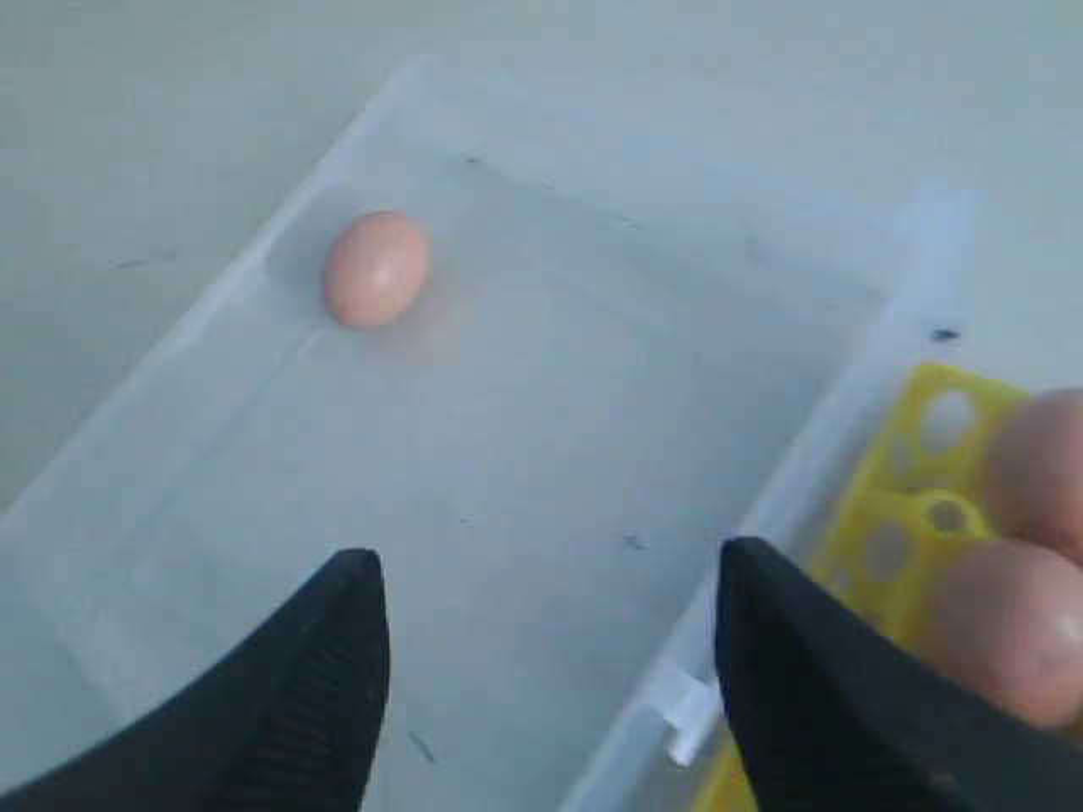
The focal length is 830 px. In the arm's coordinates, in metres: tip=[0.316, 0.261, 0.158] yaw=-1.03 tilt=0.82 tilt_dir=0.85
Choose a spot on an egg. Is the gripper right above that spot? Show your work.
Egg: at (374, 266)
Spot straight below the gripper: (682, 675)
Error right in the image ~ -0.120 m
Error up in the image ~ 0.162 m
Image right, in the arm's axes = (cos(yaw), sin(yaw)) = (cos(-1.03), sin(-1.03)) = (0.515, -0.857)
Image up, in the arm's axes = (-sin(yaw), cos(yaw)) = (0.857, 0.515)
Move = error right * image right + error up * image up = -0.120 * (0.515, -0.857) + 0.162 * (0.857, 0.515) = (0.077, 0.186) m
Goal = tip + move = (0.316, 0.261) + (0.077, 0.186) = (0.393, 0.447) m
Distance to move = sqrt(0.077**2 + 0.186**2) = 0.201 m
Lined up (within 0.02 m)? 0.201 >= 0.02, so no
